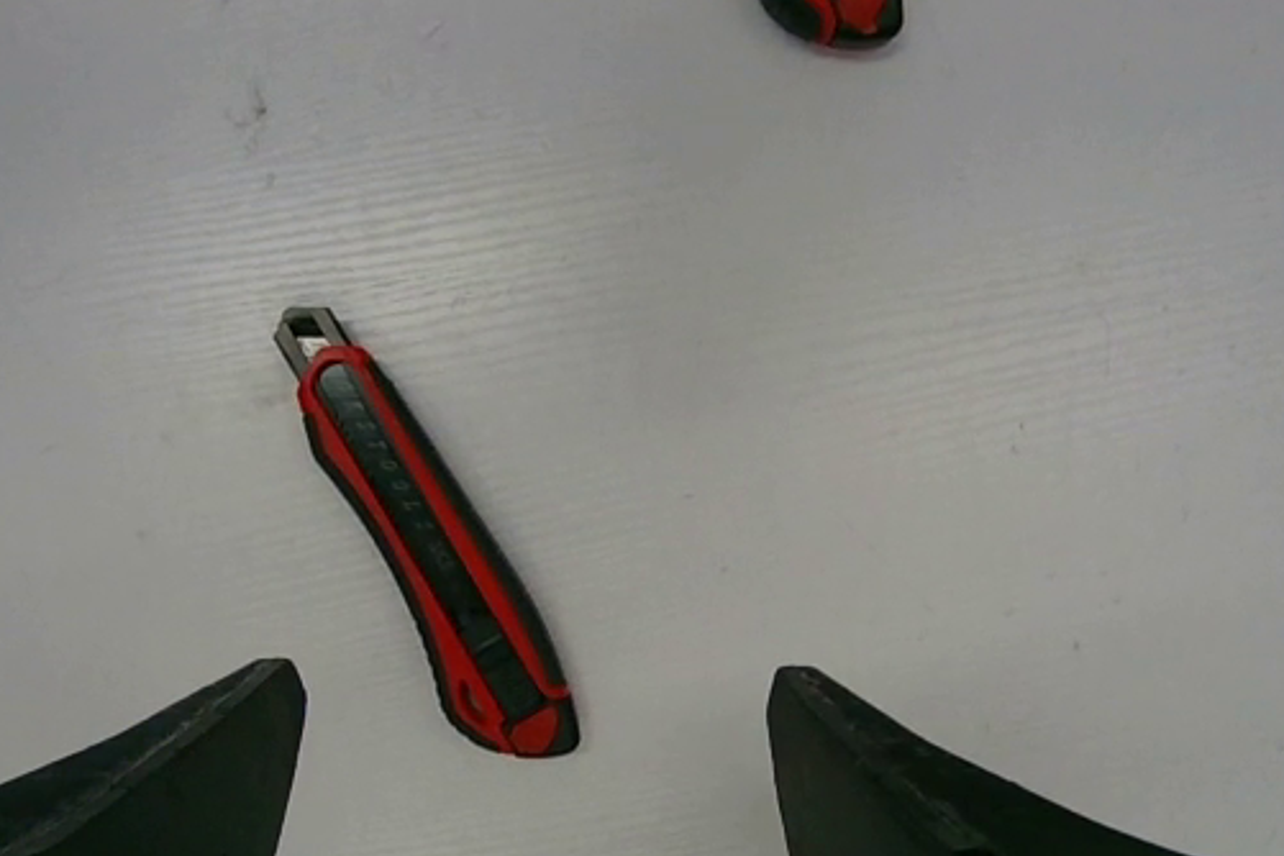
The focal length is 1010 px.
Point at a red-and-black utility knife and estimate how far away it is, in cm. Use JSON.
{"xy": [431, 552], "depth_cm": 30.5}
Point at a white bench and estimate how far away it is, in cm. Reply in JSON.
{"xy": [990, 403], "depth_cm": 31.7}
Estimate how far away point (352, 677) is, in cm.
32.5
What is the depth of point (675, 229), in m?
0.31
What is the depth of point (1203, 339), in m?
0.32
